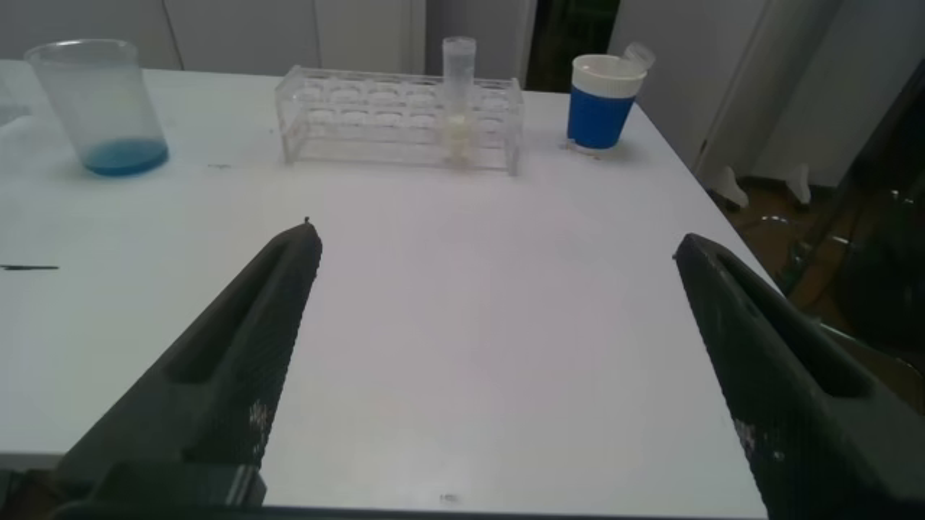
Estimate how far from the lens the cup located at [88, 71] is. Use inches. Around 15.0 in.
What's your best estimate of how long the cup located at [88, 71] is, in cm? 12.1 cm or so.
